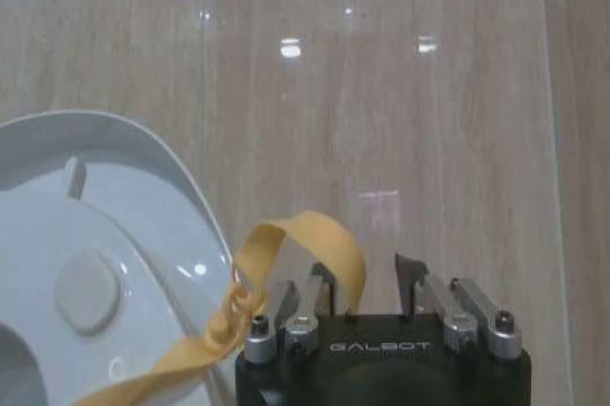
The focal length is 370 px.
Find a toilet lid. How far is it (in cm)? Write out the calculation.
Position in the image: (95, 260)
Edges: (12, 191), (123, 378)
Size in the image = sqrt((123 - 12)^2 + (378 - 191)^2) = 217 px
Actual size ≈ 12.1 cm
Depth = focal length * actual size / size in the image = 370 * 12.1 / 217 = 20.6 cm
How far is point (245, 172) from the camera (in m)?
0.475
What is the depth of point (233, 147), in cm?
48.0
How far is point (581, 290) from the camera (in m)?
0.427
